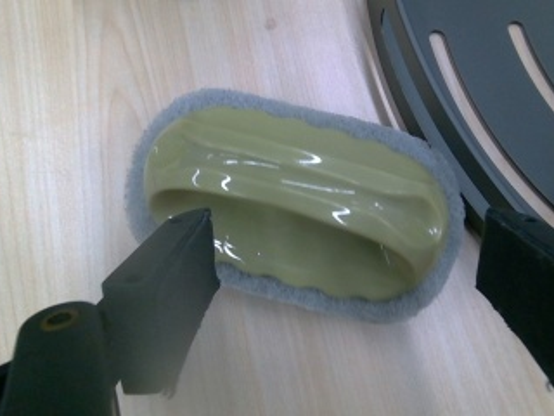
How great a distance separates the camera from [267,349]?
0.165 metres

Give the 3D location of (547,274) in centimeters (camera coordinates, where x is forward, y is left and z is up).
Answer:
(6.9, -5.4, -1.3)

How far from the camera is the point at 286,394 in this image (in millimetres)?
161

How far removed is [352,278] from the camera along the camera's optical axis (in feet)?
0.454

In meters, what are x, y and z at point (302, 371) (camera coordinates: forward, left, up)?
(0.162, -0.011, -0.071)

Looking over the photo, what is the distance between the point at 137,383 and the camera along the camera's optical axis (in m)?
0.073

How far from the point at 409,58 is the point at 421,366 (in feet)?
0.426

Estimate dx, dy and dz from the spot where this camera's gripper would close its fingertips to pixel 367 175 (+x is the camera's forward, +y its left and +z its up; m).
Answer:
(0.013, -0.011, 0.017)

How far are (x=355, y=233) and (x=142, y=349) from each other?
0.076 meters

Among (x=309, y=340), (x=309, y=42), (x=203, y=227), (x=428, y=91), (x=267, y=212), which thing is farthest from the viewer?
(x=309, y=42)

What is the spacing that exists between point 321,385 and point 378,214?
3.33 inches

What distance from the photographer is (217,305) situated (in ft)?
0.558

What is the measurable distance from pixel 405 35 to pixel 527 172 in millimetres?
86

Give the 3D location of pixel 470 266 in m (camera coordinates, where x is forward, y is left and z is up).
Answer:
(0.162, -0.087, -0.026)

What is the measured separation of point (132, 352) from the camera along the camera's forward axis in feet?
0.233

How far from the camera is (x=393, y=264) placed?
5.22 inches

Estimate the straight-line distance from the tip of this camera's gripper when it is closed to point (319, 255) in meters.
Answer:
0.030

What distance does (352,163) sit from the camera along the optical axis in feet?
0.414

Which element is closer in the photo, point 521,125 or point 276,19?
point 521,125

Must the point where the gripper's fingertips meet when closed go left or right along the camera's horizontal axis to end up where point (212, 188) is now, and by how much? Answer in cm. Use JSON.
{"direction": "left", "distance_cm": 4.1}

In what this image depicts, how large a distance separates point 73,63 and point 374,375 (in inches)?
8.08

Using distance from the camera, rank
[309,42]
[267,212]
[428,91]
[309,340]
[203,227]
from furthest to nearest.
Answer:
[309,42], [309,340], [428,91], [267,212], [203,227]

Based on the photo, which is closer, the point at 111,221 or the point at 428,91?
the point at 428,91

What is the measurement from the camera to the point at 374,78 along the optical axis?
0.589ft

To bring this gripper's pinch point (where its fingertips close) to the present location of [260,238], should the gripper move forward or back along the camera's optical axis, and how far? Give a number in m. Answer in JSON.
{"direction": "forward", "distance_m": 0.018}

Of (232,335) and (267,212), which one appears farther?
(232,335)

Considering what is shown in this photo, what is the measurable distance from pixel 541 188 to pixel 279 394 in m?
0.150
